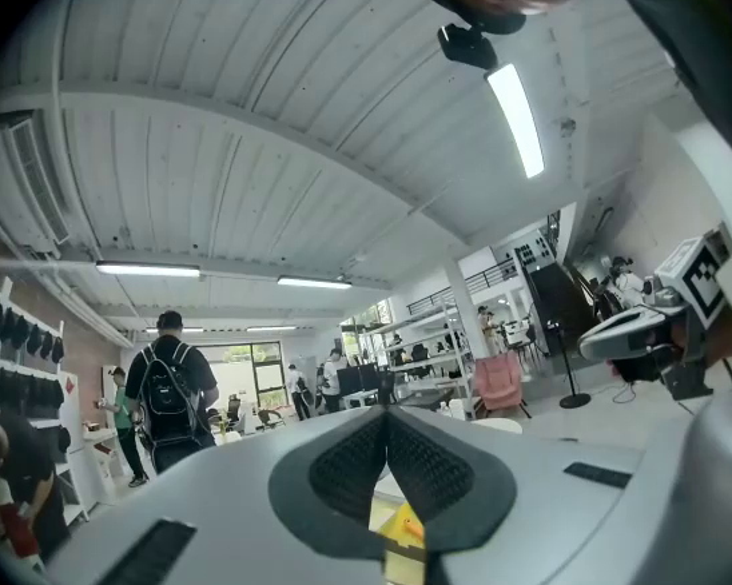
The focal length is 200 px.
* **the spot at x=478, y=327 distance from viewpoint:** 3.1 m
* **the spot at x=321, y=338 distance from viewpoint:** 5.6 m
* **the spot at x=485, y=201 distance from viewpoint:** 2.4 m
* **the spot at x=394, y=270 distance from viewpoint:** 4.0 m
